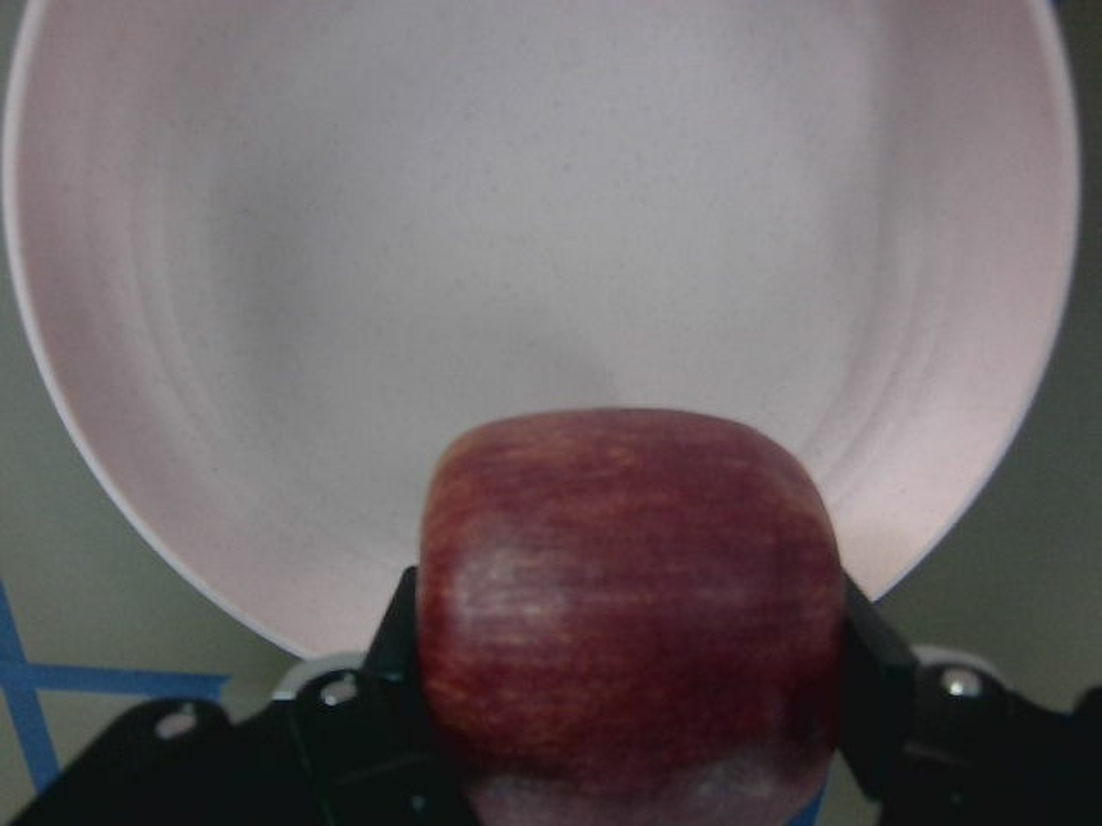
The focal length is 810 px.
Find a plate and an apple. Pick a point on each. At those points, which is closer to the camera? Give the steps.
Plate: pixel (322, 236), depth ≈ 17.0 cm
Apple: pixel (632, 603), depth ≈ 11.4 cm
Compare the depths: 11.4 < 17.0
Answer: apple
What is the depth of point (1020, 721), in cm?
10.1
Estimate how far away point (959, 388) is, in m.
0.166
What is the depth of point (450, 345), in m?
0.181
